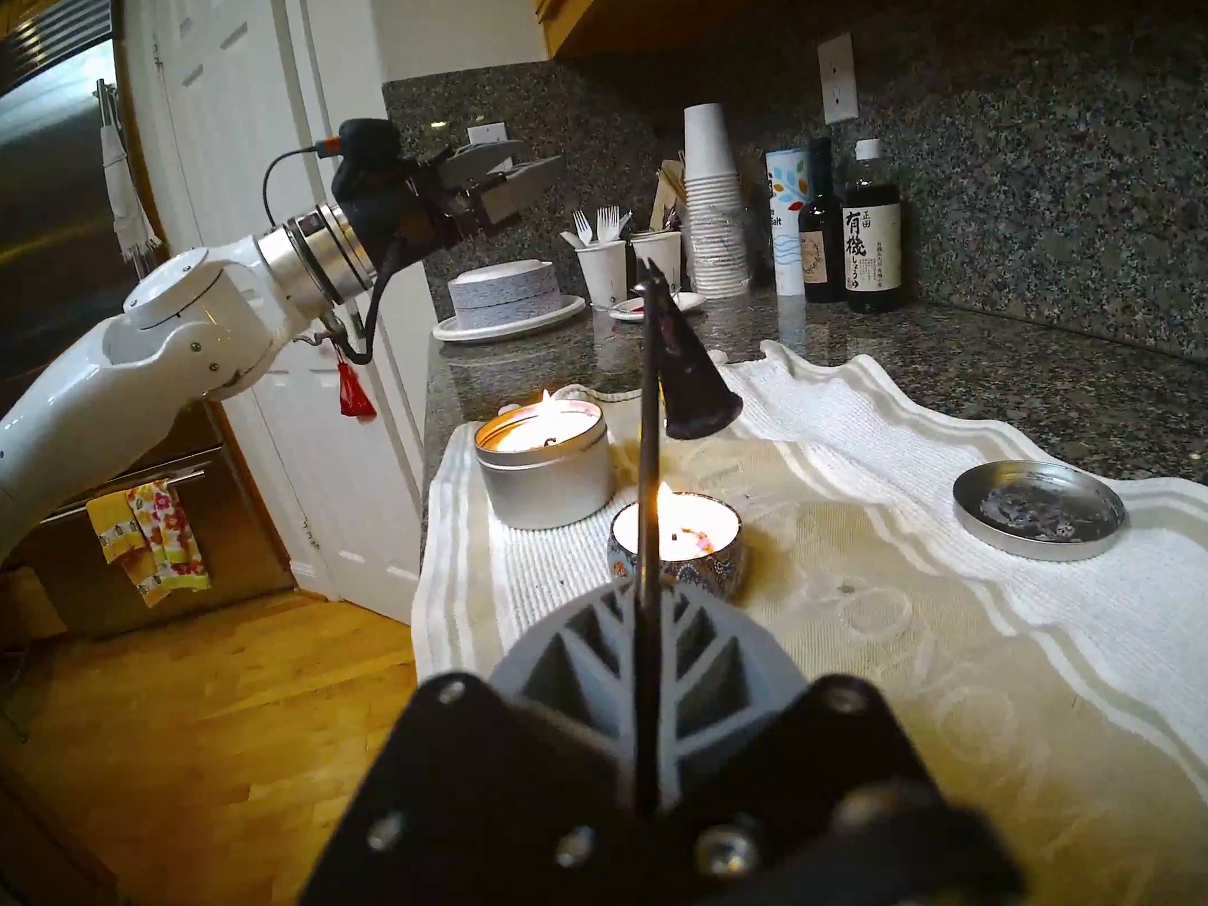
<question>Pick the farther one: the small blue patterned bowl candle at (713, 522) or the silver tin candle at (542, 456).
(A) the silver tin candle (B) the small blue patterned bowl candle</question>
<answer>(A)</answer>
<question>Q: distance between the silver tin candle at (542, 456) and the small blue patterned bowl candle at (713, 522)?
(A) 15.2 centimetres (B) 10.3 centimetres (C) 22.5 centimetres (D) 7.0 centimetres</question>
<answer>(B)</answer>
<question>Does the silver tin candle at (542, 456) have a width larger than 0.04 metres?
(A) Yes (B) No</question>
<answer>(A)</answer>
